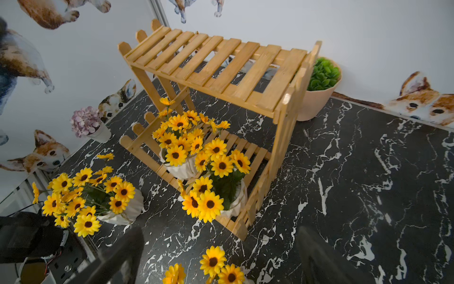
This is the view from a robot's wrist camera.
Question: my fingertips and the white pot at pixel [133, 210], less than 20 centimeters apart?
Answer: no

Question: my fingertips and the beige pot at pixel [316, 99], less than 60 centimeters apart?
Answer: yes

